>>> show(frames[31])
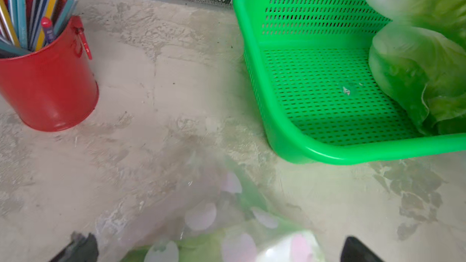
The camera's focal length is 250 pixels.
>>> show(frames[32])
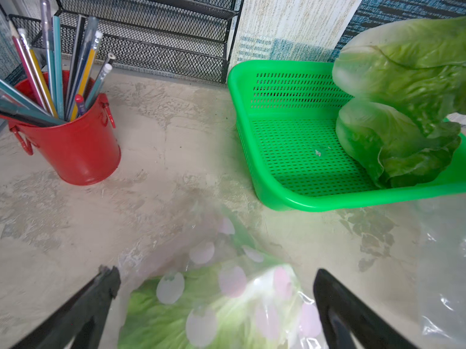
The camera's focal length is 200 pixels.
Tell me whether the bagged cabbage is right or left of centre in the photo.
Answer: right
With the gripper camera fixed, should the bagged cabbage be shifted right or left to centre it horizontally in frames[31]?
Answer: left
